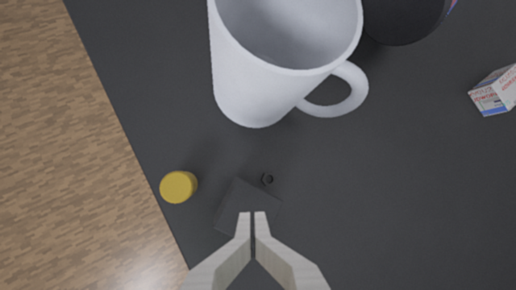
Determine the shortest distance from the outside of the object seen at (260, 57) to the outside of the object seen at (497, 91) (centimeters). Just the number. 23.5
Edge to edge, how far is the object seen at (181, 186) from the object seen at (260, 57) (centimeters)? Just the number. 6.5
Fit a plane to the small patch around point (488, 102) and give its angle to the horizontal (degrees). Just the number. 90
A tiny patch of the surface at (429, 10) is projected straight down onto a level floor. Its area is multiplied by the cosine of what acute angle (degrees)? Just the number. 90
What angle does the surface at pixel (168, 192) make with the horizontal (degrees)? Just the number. 0
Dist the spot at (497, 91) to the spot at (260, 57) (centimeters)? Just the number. 29.9
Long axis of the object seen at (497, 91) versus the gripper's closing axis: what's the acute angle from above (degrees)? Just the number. 32
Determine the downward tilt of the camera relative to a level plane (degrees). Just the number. 76
